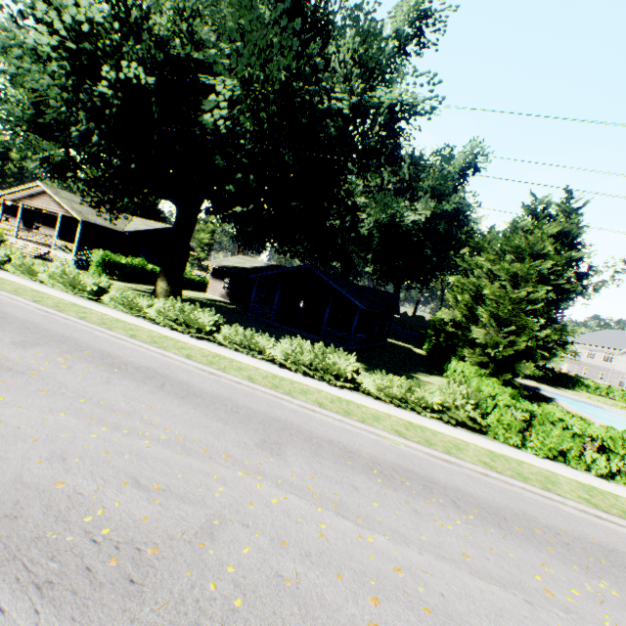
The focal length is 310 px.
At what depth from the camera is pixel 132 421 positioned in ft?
22.1

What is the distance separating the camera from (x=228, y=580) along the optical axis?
12.7 ft

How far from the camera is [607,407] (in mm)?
34188

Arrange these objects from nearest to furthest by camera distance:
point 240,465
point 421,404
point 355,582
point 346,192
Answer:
point 355,582
point 240,465
point 421,404
point 346,192

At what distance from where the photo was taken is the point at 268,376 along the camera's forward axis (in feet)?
39.9

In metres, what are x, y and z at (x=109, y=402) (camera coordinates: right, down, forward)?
(-4.71, 2.07, 7.23)

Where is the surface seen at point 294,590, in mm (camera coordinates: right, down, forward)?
(-229, 3506, 3957)

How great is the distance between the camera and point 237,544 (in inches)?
174

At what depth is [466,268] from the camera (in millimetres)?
36469

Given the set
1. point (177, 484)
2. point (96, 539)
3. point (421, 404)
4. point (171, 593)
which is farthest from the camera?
point (421, 404)

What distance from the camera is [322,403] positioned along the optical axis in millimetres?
10750

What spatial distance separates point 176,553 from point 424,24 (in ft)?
81.1

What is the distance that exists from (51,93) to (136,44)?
435 centimetres

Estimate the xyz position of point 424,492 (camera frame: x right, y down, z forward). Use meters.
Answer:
(2.51, 4.06, 7.08)

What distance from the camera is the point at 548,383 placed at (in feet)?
142

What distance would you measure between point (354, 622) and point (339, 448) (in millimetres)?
4344

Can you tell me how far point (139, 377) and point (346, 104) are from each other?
1452cm

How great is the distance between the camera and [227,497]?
5.26 m

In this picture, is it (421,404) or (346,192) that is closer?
(421,404)

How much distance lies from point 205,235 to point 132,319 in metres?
64.9

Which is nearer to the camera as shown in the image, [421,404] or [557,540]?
[557,540]

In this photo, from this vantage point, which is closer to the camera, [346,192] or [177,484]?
[177,484]

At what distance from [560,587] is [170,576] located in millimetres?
6265
